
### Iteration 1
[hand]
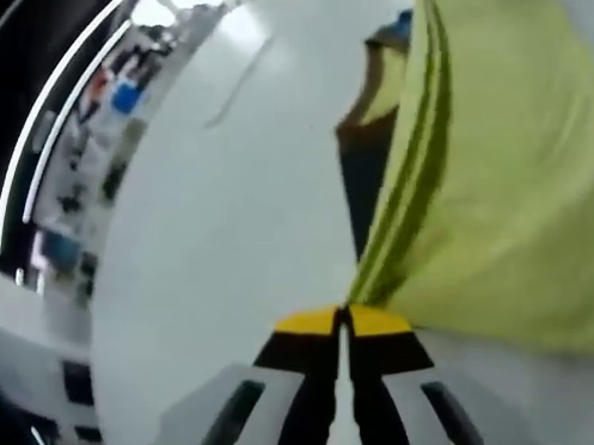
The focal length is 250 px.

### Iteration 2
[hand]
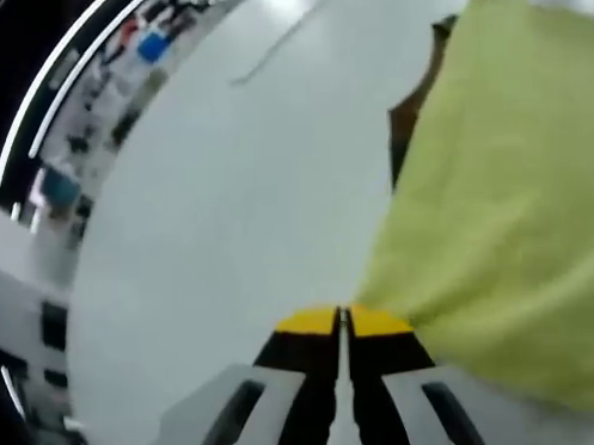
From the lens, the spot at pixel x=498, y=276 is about 9 cm away.
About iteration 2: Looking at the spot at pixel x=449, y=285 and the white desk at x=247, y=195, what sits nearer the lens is the spot at pixel x=449, y=285.
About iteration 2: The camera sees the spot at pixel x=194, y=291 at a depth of 21 cm.
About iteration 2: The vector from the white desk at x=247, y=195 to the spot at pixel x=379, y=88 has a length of 14 cm.
